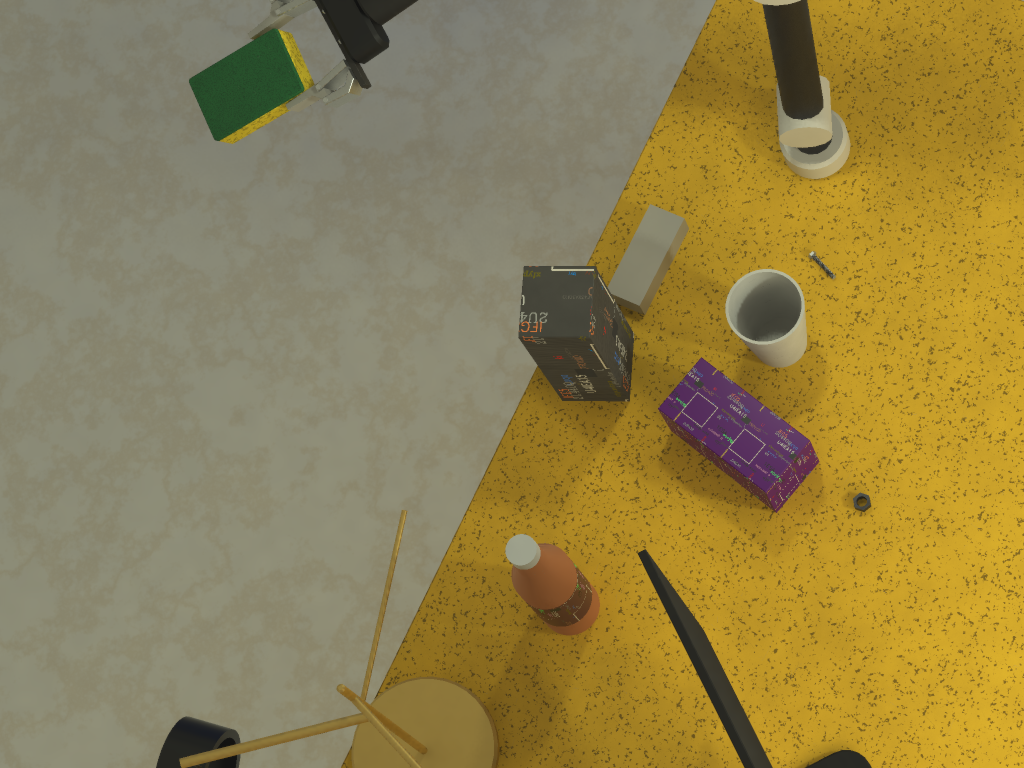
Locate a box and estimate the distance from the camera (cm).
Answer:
[739,434], 297.3 cm

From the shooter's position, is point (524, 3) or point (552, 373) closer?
point (552, 373)

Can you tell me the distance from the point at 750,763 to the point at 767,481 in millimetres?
478

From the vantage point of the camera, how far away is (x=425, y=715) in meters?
3.02

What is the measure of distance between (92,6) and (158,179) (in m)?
0.29

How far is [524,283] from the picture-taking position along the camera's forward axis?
9.599 ft

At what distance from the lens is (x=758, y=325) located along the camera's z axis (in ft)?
10.08

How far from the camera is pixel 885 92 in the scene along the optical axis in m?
3.13

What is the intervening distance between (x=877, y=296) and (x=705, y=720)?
0.46m

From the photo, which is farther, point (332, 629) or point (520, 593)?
point (332, 629)

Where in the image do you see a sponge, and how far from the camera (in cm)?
[251,86], 290.4 cm

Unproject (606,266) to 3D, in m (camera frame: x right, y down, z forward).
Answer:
(0.098, -0.122, 3.140)

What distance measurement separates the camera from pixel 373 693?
3810 millimetres

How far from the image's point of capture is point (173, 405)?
3.99 m

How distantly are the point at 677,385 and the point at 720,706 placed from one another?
525mm

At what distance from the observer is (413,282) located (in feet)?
13.01

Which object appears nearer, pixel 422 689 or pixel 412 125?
pixel 422 689

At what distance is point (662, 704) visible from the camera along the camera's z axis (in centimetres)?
299.0

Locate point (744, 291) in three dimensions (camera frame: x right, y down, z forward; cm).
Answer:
(23.0, -9.2, 300.3)
